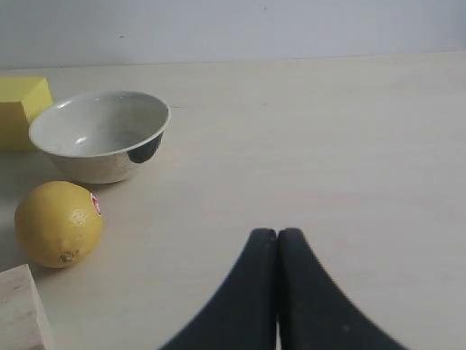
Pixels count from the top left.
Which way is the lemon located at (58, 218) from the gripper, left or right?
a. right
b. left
b.
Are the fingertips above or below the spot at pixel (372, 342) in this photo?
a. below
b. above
b.
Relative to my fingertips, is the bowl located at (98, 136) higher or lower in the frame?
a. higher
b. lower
a.
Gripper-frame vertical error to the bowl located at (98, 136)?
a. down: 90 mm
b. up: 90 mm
a.
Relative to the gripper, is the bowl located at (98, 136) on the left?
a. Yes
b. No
a.
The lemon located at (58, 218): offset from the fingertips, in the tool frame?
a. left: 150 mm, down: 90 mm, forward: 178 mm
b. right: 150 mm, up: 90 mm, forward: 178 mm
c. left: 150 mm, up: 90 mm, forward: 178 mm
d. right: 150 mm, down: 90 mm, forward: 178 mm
a.
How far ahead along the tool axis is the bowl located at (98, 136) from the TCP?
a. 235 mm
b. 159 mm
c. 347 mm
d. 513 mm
c.
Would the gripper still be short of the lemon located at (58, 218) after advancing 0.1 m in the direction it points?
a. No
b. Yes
b.
